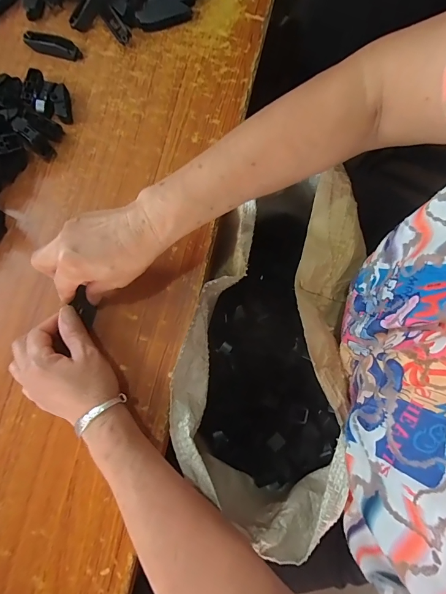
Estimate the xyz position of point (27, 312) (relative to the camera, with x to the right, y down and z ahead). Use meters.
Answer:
(-0.228, 0.018, 0.406)

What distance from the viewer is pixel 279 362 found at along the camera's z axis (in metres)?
0.44

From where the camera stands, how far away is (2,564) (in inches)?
13.99

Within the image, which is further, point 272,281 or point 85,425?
point 272,281

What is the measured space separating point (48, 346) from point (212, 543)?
22.9cm

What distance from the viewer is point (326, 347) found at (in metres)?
0.38

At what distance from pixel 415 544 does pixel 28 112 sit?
0.56 meters

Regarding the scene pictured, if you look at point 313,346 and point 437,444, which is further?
point 313,346

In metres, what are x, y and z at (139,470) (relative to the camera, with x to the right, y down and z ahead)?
(-0.072, 0.149, 0.298)

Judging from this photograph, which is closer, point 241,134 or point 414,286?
point 414,286

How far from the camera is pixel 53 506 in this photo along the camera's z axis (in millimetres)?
363

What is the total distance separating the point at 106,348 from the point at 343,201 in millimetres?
321

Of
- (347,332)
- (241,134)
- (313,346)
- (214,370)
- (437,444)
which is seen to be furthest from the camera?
(214,370)

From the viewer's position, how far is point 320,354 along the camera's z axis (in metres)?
0.37

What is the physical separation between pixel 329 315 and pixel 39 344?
32.2 cm

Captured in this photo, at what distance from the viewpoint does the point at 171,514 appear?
0.28 metres

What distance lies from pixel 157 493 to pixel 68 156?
39.7 cm

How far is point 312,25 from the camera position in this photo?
0.54 meters

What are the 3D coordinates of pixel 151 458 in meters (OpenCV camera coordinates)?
(-0.064, 0.145, 0.310)

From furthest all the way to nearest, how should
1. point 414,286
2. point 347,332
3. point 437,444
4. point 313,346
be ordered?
1. point 313,346
2. point 347,332
3. point 414,286
4. point 437,444

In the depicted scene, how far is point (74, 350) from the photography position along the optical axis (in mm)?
341

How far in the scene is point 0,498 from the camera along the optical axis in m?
0.37
